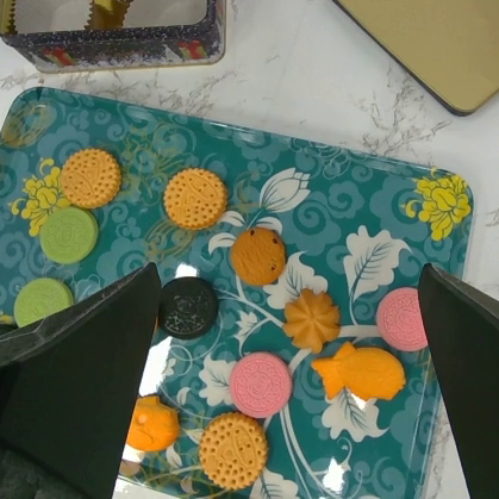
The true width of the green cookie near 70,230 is 4.6 cm.
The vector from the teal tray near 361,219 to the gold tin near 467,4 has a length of 20.6 cm.
